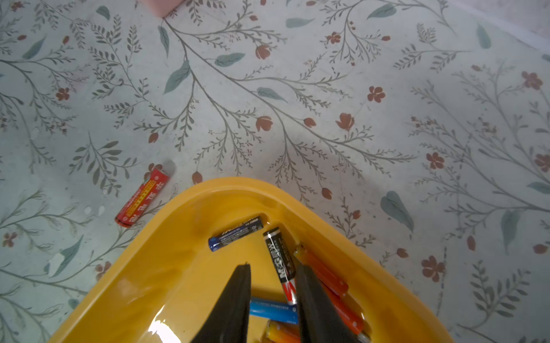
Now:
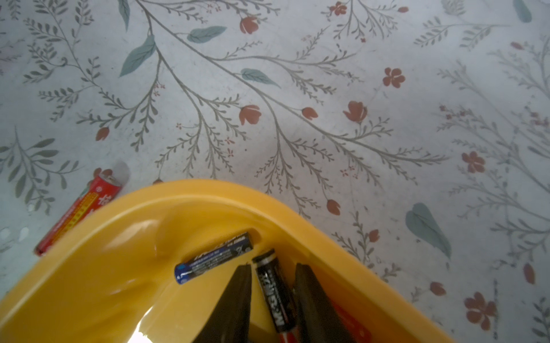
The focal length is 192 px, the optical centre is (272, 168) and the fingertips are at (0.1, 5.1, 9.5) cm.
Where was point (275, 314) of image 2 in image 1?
[279, 270]
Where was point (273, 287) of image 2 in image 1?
[278, 252]
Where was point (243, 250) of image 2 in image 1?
[256, 228]
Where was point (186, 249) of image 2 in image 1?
[216, 227]
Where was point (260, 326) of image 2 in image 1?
[267, 285]
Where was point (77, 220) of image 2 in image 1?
[142, 199]
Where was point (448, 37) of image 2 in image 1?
[421, 61]
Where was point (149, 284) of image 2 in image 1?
[190, 252]
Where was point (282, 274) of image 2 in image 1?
[284, 243]
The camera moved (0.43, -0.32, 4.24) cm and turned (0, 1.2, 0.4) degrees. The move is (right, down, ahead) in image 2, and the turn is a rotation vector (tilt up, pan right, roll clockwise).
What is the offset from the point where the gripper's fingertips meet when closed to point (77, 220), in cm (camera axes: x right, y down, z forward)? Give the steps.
Same point in image 1: (142, 199)
Lens distortion: small
Corrected for the turn = (142, 199) rotated by (0, -1.2, -0.4) degrees = (136, 200)
Parallax in x = 136 − 77 = 59 px
Pixels from centre = 136 − 272 = -136 px
Depth = (focal length × move right − pixels from centre × move ahead) / parallax = (192 × 0.43 − (-136) × 4.24) / 59 = (82.56 − (-576.64)) / 59 = 659.2 / 59 = 11.2 cm
Right of the camera = (x − centre x) × depth / focal length = (77 − 272) × 11.2 / 192 = -11.4 cm
Down from the camera = (y − centre y) × depth / focal length = (220 − 168) × 11.2 / 192 = 3.0 cm
Offset = (right, down, depth) − fingertips = (-11.4, 3.0, 11.2) − (0.1, 5.1, 9.5) = (-11.5, -2.1, 1.7) cm
Between the fingers? no
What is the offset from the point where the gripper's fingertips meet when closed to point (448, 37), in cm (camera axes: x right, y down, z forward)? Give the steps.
Same point in image 1: (421, 61)
Lens distortion: small
Corrected for the turn = (421, 61) rotated by (0, -1.2, -0.4) degrees = (414, 62)
Parallax in x = 414 − 448 = -34 px
Pixels from centre = 414 − 272 = 142 px
Depth = (focal length × move right − pixels from centre × move ahead) / parallax = (192 × 0.43 − 142 × 4.24) / (-34) = (82.56 − 602.08) / (-34) = -519.52 / (-34) = 15.3 cm
Right of the camera ≈ 14.1 cm
Down from the camera ≈ -9.7 cm
Offset = (right, down, depth) − fingertips = (14.1, -9.7, 15.3) − (0.1, 5.1, 9.5) = (14.0, -14.8, 5.8) cm
Between the fingers? no
